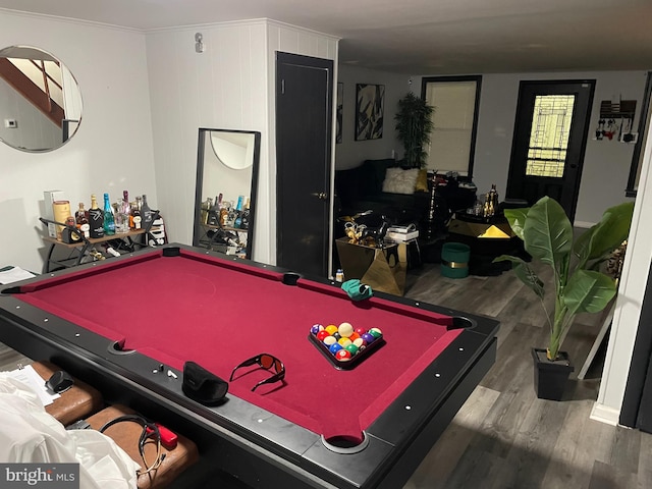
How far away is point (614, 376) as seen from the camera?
265 cm

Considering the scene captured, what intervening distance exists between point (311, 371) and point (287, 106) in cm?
272

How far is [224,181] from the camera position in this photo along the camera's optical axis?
404 cm

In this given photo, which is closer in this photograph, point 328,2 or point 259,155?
point 328,2

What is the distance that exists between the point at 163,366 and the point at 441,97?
7757 mm

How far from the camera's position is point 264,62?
3564 mm

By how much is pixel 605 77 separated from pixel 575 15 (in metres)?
4.56

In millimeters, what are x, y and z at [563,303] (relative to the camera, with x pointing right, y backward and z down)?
(1376, -2750, 339)

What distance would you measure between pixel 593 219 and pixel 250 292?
6.77 meters

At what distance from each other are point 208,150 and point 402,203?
3030mm

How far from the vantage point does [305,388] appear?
5.08ft

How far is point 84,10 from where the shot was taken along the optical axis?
331 cm

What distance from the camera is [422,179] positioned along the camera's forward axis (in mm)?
6988

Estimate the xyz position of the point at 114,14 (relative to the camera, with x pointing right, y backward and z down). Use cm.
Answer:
(-154, -345, -167)

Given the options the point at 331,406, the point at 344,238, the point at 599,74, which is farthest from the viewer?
the point at 599,74

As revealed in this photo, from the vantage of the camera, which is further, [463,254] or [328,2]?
[463,254]

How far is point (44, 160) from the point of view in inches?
146

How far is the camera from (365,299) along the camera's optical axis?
85.9 inches

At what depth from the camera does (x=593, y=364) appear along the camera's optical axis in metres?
3.32

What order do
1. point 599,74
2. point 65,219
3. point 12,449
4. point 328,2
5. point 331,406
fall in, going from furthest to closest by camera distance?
point 599,74 → point 65,219 → point 328,2 → point 331,406 → point 12,449

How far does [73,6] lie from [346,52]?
285 centimetres

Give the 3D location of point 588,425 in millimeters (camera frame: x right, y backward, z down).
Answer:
(1462, -2648, 1008)

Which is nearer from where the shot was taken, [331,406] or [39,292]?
[331,406]
